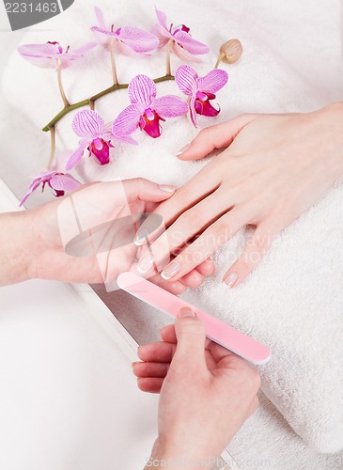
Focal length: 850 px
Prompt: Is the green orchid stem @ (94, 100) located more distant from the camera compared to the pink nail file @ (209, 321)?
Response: yes

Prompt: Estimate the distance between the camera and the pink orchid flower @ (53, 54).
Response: 77.0 centimetres or so.

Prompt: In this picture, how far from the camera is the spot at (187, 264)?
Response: About 67.6 centimetres.

